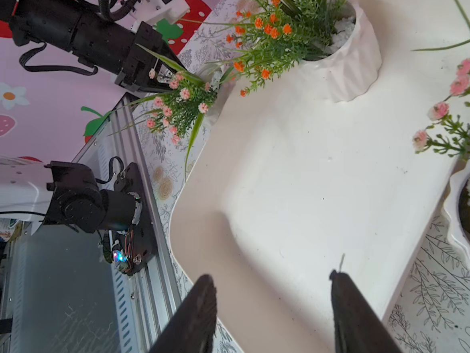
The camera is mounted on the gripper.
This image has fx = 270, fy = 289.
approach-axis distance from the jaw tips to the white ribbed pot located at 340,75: 23 cm
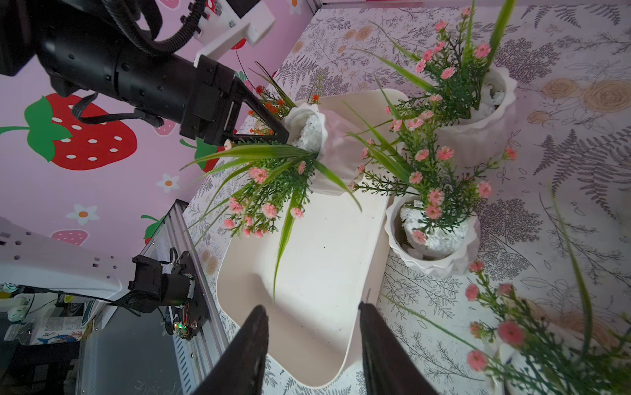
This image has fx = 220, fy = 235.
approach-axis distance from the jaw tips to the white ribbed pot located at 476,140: 18 cm
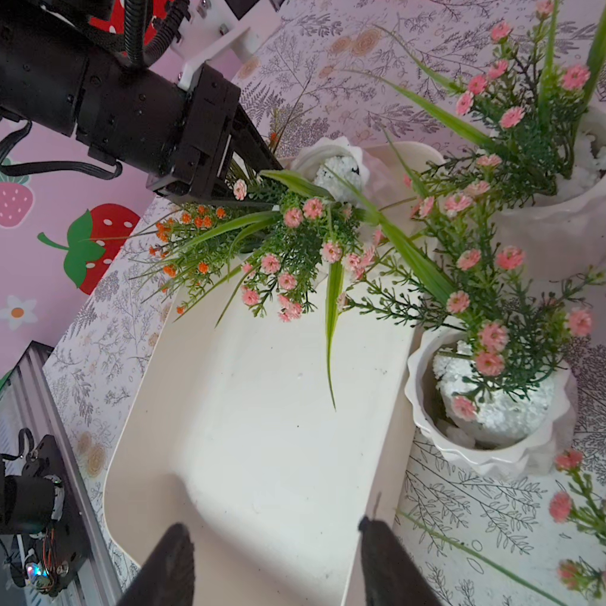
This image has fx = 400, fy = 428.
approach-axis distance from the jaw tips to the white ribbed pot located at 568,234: 18 cm
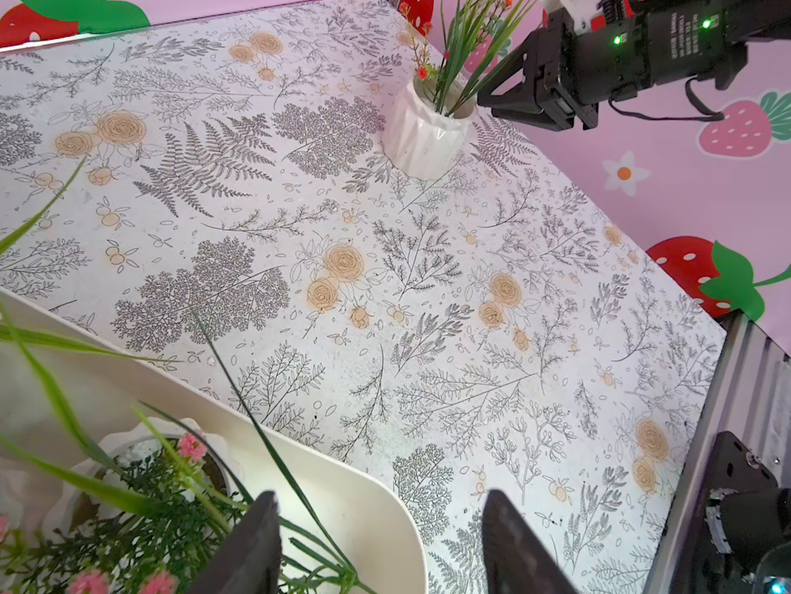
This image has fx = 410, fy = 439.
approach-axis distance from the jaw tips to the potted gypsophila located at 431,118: 38 cm
